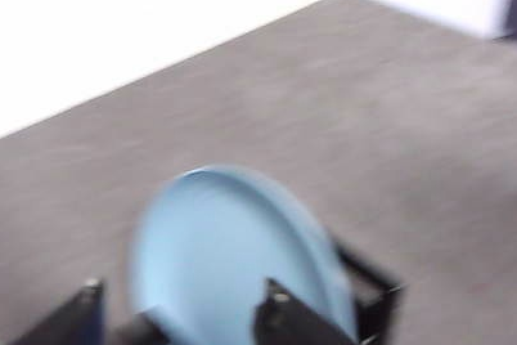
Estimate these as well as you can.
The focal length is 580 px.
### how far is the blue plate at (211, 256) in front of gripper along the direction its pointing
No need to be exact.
Estimated 30 centimetres.

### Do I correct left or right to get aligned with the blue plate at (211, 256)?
Easy: right.

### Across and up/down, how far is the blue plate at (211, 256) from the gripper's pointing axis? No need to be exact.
Move 2 centimetres right and 15 centimetres down.

